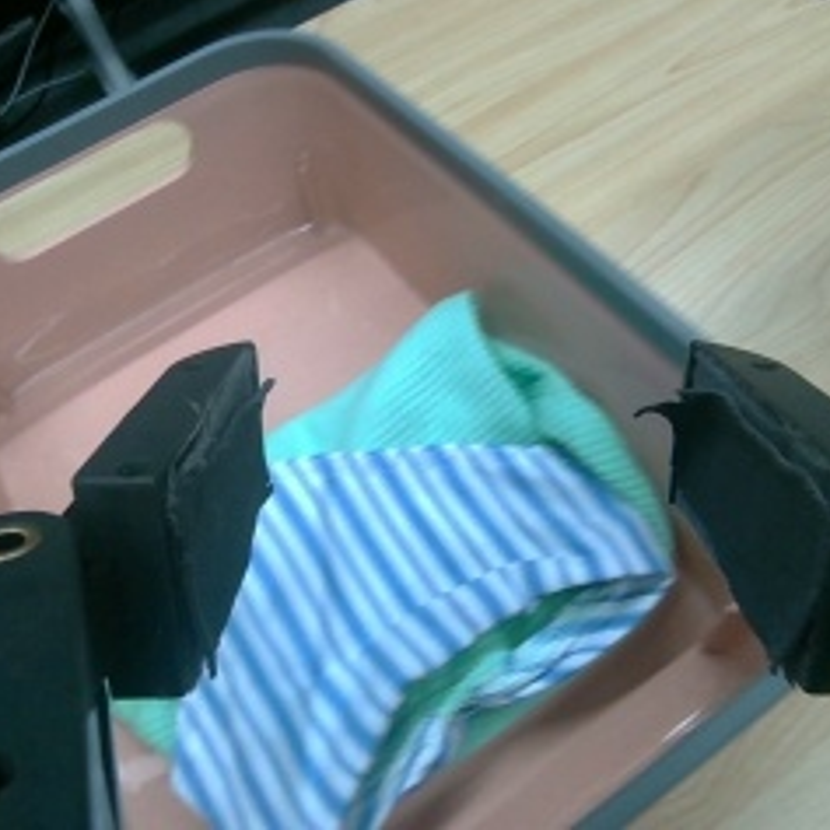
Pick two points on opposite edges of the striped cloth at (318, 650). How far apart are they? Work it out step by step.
Physical size ≈ 13.3 cm
Endpoints: (176, 759), (569, 459)
Apparent size = √((569 - 176)² + (759 - 459)²) = 494 px
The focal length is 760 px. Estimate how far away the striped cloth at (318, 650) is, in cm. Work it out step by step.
Depth = focal length · physical size / apparent size = 760 · 13.3 / 494 = 20.5 cm
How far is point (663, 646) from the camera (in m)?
0.220
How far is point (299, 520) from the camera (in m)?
0.218
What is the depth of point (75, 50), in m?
1.718
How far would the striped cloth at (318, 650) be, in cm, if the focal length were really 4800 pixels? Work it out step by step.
Depth = focal length · physical size / apparent size = 4800 · 13.3 / 494 = 129.2 cm
